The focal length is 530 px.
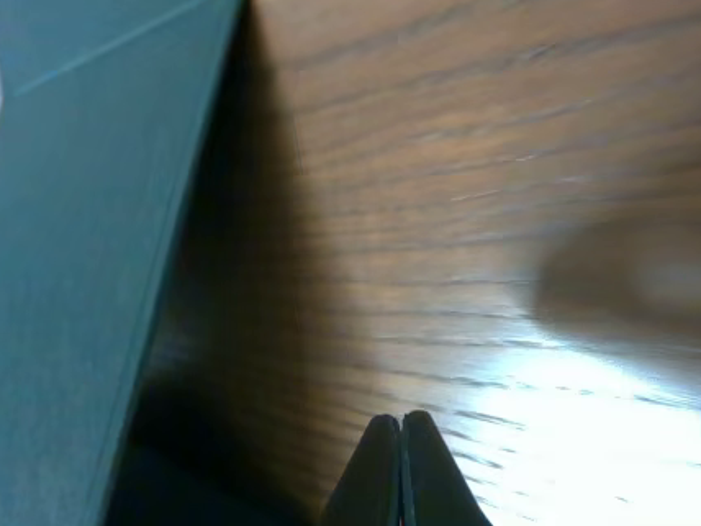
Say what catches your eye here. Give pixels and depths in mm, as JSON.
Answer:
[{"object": "container", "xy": [56, 244], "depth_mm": 182}]

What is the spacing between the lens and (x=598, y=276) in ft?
0.316

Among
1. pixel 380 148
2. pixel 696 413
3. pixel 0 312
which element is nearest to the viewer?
pixel 696 413

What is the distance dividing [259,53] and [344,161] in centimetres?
4.2

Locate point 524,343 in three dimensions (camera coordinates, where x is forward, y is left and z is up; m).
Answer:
(0.110, -0.037, -0.017)

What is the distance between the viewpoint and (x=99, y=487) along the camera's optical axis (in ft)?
0.409

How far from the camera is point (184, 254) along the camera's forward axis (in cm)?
19.5

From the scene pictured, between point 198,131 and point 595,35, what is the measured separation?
96 mm

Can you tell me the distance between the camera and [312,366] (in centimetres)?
15.9

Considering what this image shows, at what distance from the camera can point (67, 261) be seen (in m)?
0.172

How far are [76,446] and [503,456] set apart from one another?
0.104 metres

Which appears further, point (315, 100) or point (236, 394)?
point (236, 394)

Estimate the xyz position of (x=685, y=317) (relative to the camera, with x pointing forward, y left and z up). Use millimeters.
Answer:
(87, -58, -9)

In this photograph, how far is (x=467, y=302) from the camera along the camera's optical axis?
0.117 metres

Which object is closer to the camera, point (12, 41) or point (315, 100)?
point (315, 100)

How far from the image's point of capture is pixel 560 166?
0.097 m

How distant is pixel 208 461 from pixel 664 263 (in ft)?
0.604

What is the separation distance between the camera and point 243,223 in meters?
0.167
